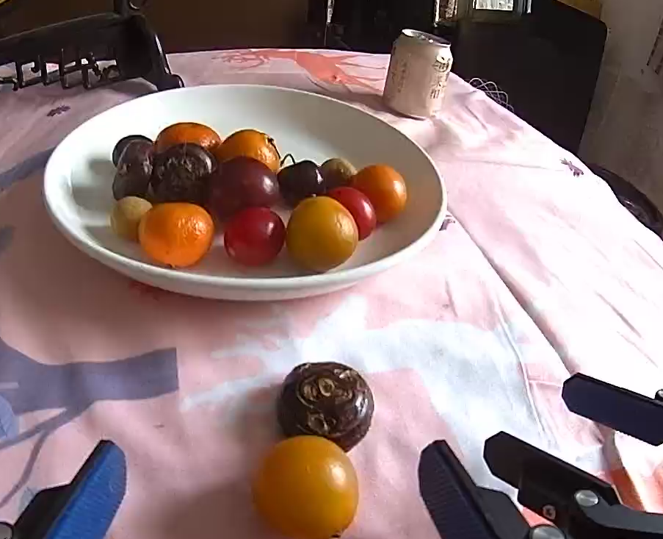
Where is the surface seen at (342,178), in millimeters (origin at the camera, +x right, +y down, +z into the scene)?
(8, -59, 288)

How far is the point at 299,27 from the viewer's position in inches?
41.51

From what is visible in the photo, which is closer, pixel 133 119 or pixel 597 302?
pixel 597 302

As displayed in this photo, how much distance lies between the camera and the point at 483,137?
0.457 m

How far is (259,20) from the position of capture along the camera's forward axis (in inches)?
39.99

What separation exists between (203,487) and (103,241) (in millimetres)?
143

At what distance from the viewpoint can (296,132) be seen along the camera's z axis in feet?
1.195

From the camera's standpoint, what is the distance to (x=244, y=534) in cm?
14.0

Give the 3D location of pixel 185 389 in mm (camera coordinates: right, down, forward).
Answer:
(-62, 51, 181)

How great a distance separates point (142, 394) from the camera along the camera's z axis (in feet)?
0.574

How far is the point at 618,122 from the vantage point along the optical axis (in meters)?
1.326

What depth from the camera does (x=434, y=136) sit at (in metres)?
0.430

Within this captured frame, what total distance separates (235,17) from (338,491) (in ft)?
3.735

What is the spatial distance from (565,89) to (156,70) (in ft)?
4.449

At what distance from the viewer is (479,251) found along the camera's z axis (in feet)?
0.967

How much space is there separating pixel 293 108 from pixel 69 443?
0.313 meters

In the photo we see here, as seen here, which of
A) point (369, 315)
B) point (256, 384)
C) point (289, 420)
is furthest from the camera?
point (369, 315)

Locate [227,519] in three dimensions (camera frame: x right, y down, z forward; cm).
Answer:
(-3.6, 9.1, 14.4)

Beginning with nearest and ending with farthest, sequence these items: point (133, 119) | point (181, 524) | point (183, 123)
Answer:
1. point (181, 524)
2. point (183, 123)
3. point (133, 119)

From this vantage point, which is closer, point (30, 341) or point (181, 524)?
point (181, 524)

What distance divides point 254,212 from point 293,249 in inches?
1.11

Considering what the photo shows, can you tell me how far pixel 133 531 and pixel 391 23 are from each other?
1.205 m
